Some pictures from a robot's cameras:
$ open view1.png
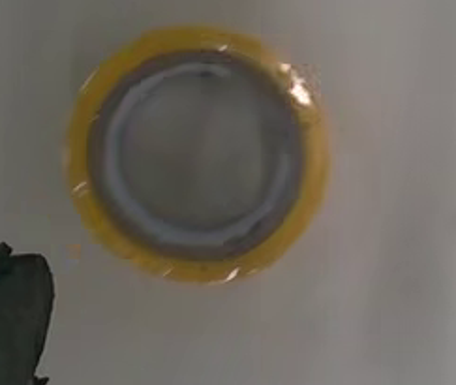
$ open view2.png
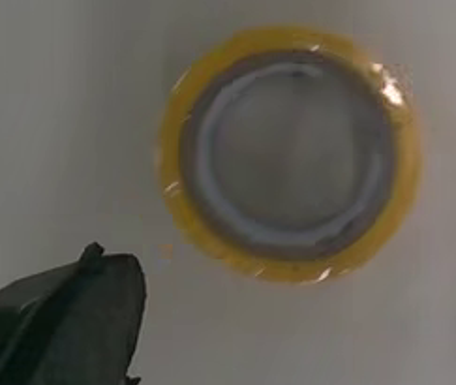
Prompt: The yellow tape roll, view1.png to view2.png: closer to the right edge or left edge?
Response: right edge

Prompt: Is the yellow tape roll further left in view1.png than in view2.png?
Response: yes

